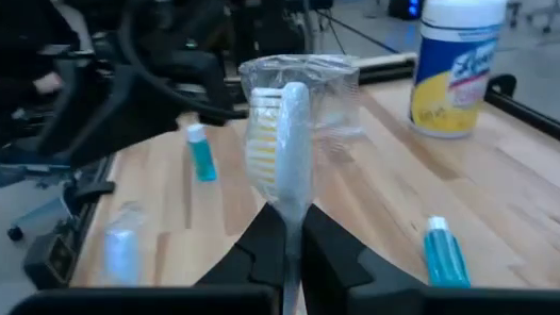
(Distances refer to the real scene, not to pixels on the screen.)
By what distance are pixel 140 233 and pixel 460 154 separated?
0.490m

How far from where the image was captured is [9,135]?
704mm

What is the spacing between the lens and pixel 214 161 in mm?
586

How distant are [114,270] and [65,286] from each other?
5.4 cm

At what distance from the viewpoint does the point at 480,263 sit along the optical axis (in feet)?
1.245

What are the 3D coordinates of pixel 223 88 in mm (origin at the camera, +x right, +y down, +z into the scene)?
(-39, -47, 236)

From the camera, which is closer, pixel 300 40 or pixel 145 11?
pixel 145 11

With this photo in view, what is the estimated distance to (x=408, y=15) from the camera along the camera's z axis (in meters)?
5.107

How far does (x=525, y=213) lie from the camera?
0.439 m

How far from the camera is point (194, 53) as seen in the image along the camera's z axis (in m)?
0.223

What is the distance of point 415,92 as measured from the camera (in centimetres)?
59.8

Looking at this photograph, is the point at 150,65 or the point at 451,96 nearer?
the point at 150,65

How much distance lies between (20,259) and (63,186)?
40.0cm

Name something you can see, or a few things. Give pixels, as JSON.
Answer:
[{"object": "wrapped toothbrush", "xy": [284, 146]}]

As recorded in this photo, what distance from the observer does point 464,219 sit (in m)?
0.436

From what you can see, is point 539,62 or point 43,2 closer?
point 43,2

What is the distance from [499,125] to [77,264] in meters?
0.694

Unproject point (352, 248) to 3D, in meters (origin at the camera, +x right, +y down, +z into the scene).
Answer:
(0.015, 0.019, 0.074)
